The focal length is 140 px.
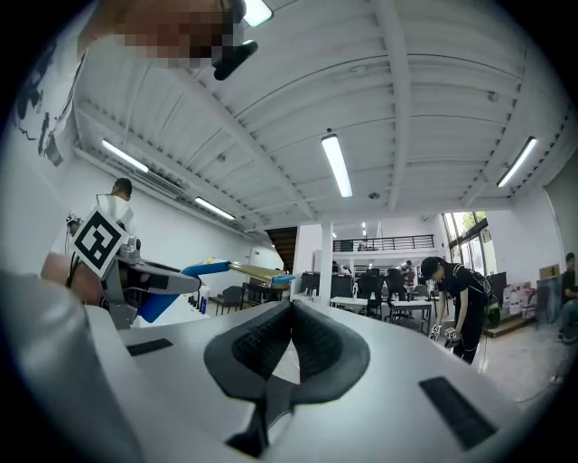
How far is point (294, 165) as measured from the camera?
226.4 centimetres

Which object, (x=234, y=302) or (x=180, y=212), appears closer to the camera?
(x=234, y=302)

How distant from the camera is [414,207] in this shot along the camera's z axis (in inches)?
102.88

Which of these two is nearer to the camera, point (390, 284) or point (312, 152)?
point (312, 152)

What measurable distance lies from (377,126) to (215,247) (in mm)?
5596

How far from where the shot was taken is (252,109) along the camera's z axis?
4.483 feet

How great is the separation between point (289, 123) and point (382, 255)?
333.10 inches

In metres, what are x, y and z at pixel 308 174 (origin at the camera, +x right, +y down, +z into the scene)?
(0.303, -1.105, 2.441)

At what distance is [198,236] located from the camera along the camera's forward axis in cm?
423.9

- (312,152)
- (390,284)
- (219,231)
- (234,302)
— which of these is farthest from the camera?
(219,231)

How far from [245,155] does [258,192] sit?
1.110 meters

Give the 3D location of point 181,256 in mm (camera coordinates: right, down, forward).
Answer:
(-3602, 763, 3736)

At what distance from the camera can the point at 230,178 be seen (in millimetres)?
2738

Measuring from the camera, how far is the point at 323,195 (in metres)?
2.956

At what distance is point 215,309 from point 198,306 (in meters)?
2.477

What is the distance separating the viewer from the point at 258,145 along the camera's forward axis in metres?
1.904

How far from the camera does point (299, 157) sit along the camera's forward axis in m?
2.100

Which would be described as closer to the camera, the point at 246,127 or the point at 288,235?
the point at 246,127

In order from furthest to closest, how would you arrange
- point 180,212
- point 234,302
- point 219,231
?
point 219,231 → point 180,212 → point 234,302

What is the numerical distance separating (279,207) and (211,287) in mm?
3827

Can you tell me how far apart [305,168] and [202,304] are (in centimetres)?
263.3

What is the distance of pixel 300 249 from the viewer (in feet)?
13.505

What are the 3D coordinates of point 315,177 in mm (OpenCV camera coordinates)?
(450, -1065, 2511)
